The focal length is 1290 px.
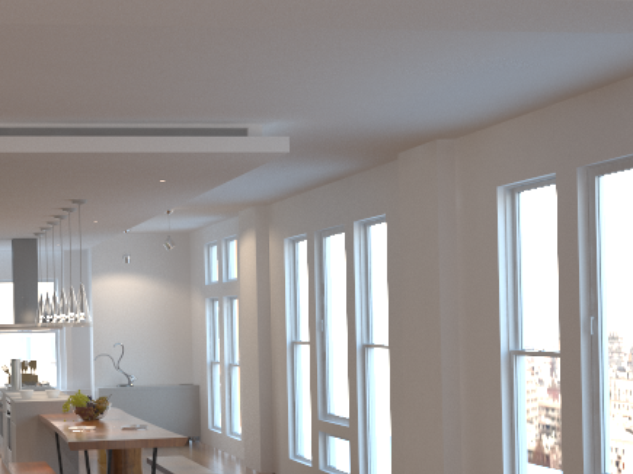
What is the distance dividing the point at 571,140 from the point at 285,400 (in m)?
5.97

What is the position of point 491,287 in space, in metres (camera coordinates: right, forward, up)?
(1.06, 8.12, -0.31)

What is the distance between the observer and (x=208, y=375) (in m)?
15.9

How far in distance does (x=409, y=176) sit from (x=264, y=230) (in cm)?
424

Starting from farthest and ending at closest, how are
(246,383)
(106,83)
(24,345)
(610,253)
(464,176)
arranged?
1. (24,345)
2. (246,383)
3. (464,176)
4. (610,253)
5. (106,83)

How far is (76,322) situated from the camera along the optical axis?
985 centimetres

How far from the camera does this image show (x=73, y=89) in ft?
20.5

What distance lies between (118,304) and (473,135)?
903cm

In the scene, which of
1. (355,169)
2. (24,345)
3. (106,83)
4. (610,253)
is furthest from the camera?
(24,345)

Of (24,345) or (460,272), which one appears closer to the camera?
(460,272)

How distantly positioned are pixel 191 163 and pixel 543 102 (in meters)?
2.09

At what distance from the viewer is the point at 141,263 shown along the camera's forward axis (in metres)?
16.7

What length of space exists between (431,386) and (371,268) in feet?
6.57

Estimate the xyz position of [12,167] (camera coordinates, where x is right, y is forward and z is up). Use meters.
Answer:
(-1.85, 7.77, 0.43)

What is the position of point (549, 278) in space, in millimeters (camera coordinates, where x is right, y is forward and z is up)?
(1325, 7655, -246)

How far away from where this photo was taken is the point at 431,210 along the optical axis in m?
8.69

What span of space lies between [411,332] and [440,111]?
2.10 m

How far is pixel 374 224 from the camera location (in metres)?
10.4

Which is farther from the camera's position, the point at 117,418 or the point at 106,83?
the point at 117,418

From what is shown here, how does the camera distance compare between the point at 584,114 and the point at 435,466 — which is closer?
the point at 584,114

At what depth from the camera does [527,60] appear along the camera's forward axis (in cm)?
606

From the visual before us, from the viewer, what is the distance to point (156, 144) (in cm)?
731

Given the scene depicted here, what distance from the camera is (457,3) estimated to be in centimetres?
455
